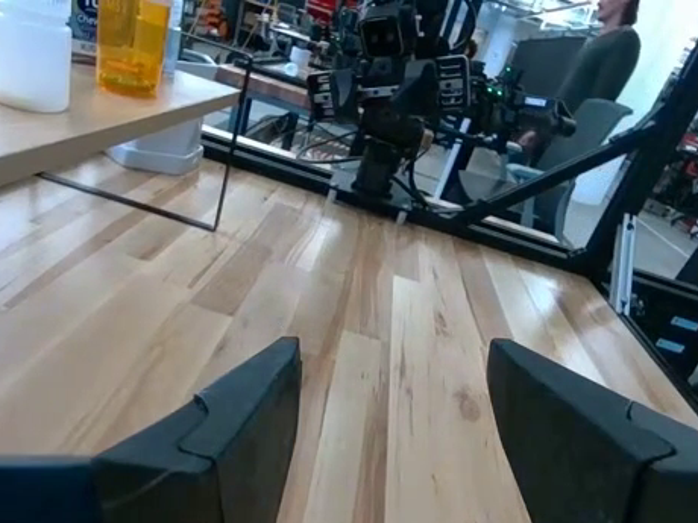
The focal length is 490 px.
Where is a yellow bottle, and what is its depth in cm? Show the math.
Position in the image: (125, 31)
Edges: (97, 48), (164, 48)
Apparent span = 164 - 97 = 67 px
Actual span ≈ 4.0 cm
Distance = focal length · actual span / apparent span = 490 · 4.0 / 67 = 29.3 cm
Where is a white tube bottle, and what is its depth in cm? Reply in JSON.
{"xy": [28, 21], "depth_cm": 21.7}
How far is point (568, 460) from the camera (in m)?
0.07
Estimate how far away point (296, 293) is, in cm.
45.8
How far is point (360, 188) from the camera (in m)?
0.73
